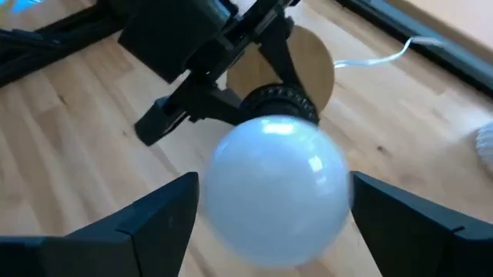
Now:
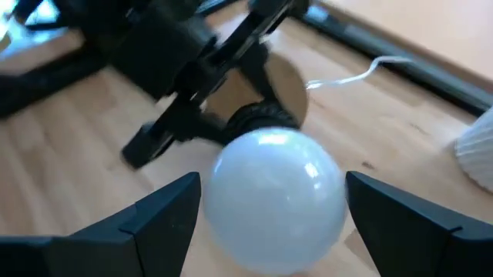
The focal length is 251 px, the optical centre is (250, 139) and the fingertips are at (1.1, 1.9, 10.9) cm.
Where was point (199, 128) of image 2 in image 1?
[213, 106]
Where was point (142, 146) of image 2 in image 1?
[155, 121]
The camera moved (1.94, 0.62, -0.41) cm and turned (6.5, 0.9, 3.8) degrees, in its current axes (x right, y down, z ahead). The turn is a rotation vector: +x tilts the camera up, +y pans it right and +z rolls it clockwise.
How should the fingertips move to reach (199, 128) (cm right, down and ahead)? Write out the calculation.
Same point in image 1: (213, 106)
Lens distortion: small
Without the rotation = (213, 106) rotated by (-6.5, -0.9, -3.8) degrees = (208, 137)
Disparity in x = 208 − 199 = 9 px, too small to triangulate
Depth ≈ 19.2 cm
Right of the camera = (x − centre x) × depth / focal length = (199 − 250) × 19.2 / 251 = -3.9 cm
Down from the camera = (y − centre y) × depth / focal length = (128 − 139) × 19.2 / 251 = -0.8 cm
From the fingertips = (right, down, depth) − fingertips = (-3.9, -0.8, 19.2) − (1.1, 1.9, 10.9) = (-5.0, -2.7, 8.3) cm
Between the fingers? no
